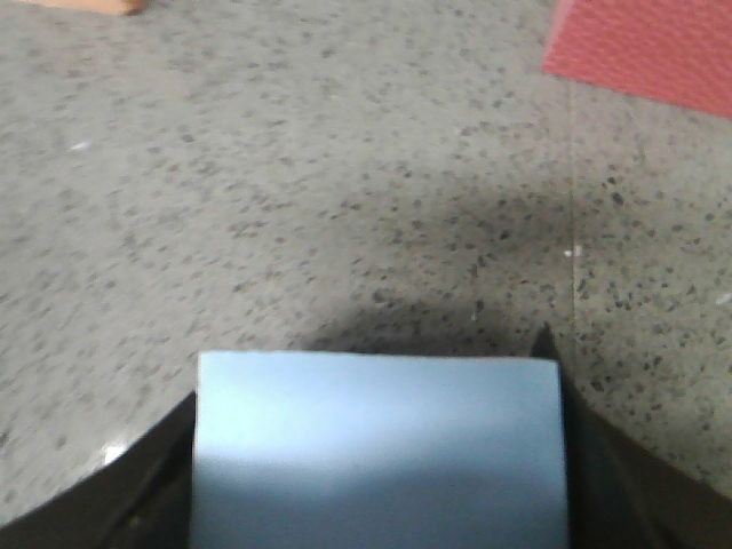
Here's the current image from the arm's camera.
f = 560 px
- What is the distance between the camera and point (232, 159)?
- About 178 millimeters from the camera.
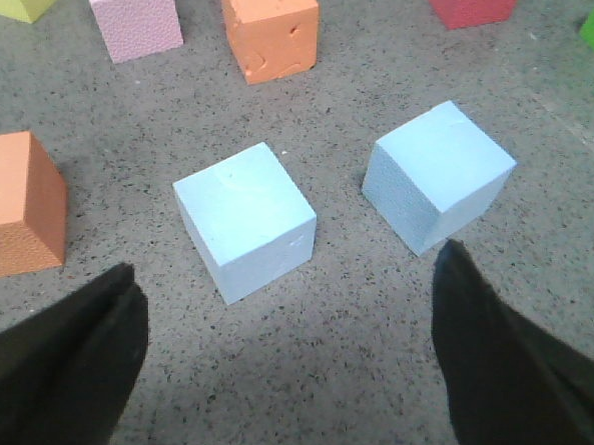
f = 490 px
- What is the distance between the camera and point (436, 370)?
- About 286 millimeters from the camera.
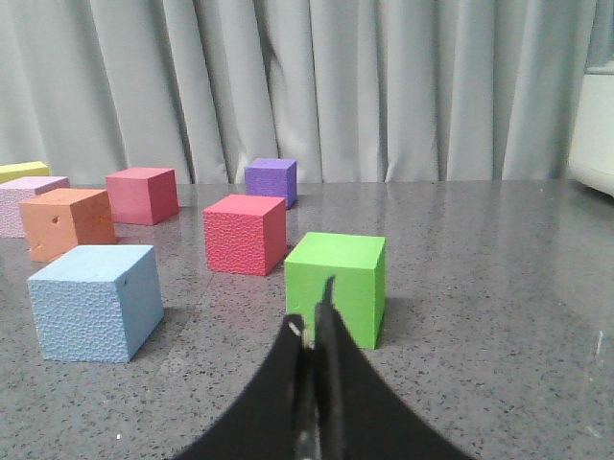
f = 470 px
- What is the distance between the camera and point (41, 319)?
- About 311 millimeters from the camera.
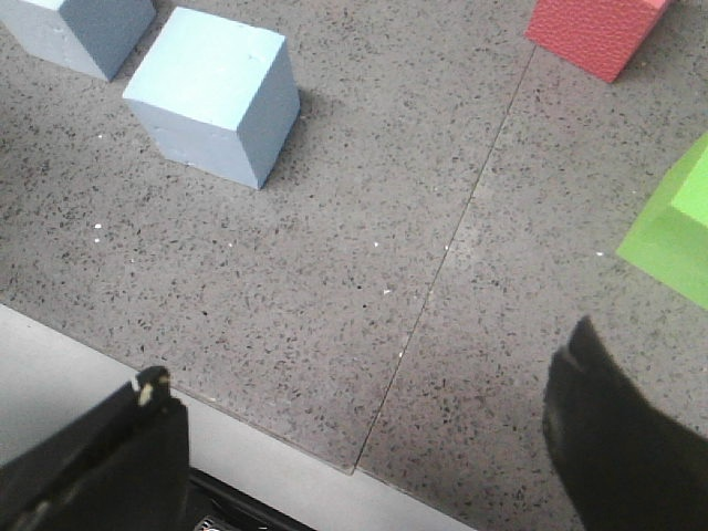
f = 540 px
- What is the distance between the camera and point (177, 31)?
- About 275 millimeters from the camera.
